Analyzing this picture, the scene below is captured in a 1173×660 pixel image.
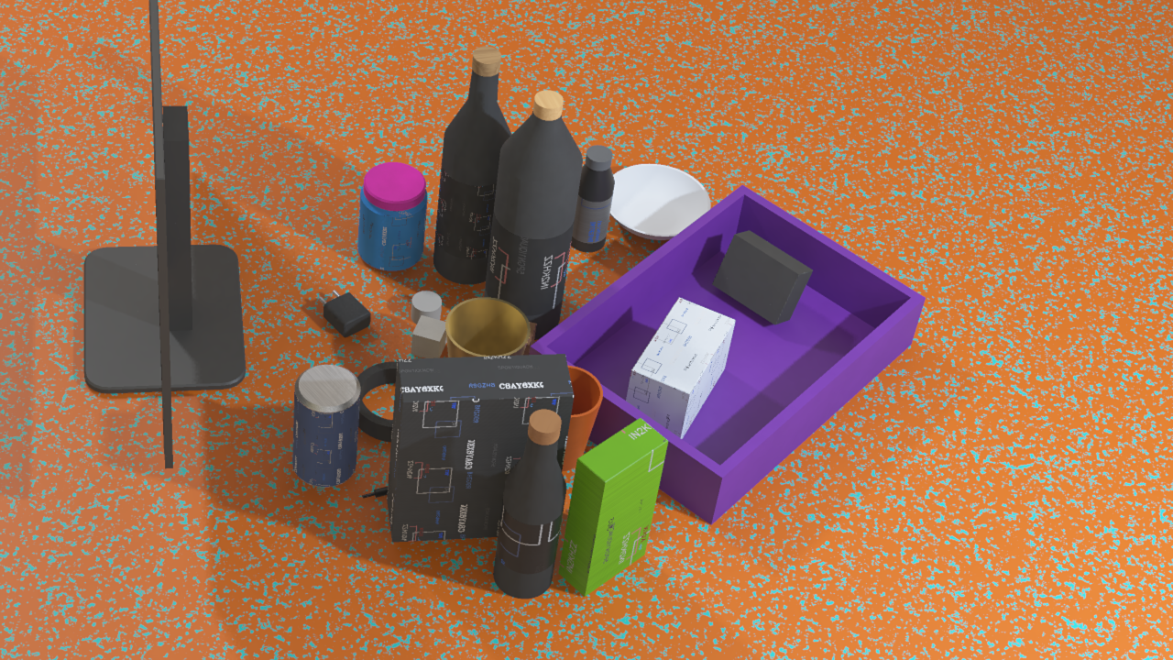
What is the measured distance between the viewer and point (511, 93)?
276.7cm

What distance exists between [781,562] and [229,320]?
0.658 meters

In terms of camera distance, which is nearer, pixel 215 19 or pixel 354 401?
pixel 354 401

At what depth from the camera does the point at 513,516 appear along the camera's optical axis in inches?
83.74

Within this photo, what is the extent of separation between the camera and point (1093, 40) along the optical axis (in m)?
2.987

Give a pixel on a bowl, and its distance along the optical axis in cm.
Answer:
(657, 201), 264.8 cm

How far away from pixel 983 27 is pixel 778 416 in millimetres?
894

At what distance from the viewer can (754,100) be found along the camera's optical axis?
9.228 ft

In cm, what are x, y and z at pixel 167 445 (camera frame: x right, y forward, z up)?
(-40.3, 212.1, -11.1)

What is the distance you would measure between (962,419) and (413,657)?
0.699m

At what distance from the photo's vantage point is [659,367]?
2.342 meters

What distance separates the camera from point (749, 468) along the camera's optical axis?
230.2 cm

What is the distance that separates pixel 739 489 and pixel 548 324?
304 mm

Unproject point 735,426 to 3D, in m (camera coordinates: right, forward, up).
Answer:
(0.162, 2.402, -0.105)

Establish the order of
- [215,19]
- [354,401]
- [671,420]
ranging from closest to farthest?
[354,401]
[671,420]
[215,19]

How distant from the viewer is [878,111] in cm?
282.5

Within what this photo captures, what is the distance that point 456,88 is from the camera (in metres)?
2.762

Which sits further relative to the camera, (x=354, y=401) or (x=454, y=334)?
(x=454, y=334)
